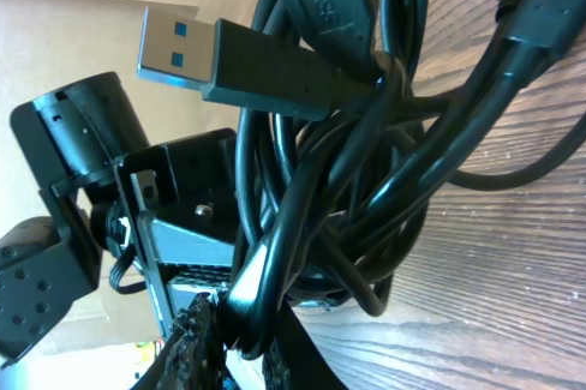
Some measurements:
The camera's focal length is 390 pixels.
**Estimate the gripper-frame move that brings the fingertips to the connector at x=252, y=72. Answer in cm. Round it. Just the number. Use signs: + is right and up and forward.**
0, 6, 1

